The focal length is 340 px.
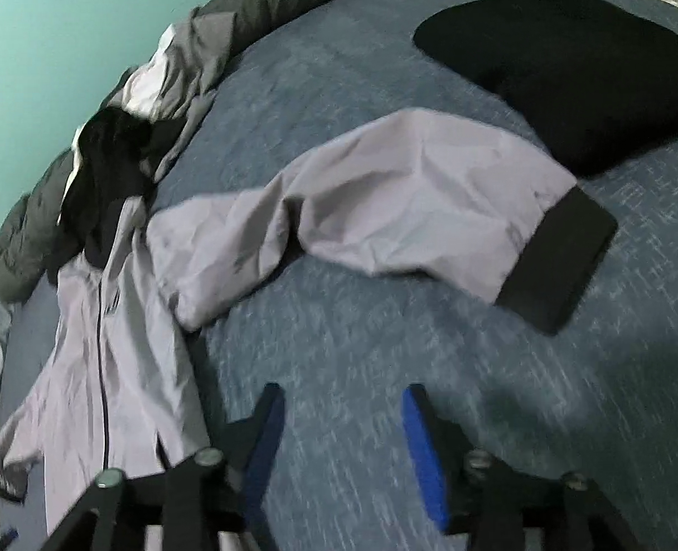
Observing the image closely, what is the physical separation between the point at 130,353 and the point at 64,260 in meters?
0.458

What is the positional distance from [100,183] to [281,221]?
539 mm

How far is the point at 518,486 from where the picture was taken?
6.1 cm

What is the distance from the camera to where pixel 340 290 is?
270 millimetres

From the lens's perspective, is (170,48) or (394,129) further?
(170,48)

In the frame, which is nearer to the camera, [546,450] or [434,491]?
[434,491]

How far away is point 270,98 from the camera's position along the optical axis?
51.1cm

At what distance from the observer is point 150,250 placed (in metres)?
0.429

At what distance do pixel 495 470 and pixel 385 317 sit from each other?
170 mm

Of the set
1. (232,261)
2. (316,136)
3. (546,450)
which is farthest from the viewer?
(316,136)

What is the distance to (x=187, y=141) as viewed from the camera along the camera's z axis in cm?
60.1

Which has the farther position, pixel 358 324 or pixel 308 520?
pixel 358 324

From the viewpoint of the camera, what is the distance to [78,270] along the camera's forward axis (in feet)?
1.539

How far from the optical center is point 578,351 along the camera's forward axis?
0.157 metres

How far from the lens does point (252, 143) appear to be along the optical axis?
461 mm

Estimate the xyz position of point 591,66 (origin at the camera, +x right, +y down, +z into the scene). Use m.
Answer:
(0.198, -0.173, 0.179)

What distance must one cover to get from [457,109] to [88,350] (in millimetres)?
582

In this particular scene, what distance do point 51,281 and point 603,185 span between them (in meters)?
0.923

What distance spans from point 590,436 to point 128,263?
535 mm

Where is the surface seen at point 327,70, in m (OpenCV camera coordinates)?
(-0.019, -0.321, 0.467)

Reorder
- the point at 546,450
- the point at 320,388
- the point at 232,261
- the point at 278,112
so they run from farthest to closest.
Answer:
the point at 278,112 > the point at 232,261 > the point at 320,388 > the point at 546,450

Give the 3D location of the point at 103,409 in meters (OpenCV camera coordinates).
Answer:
(-0.311, 0.168, 0.348)

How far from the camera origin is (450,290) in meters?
0.220
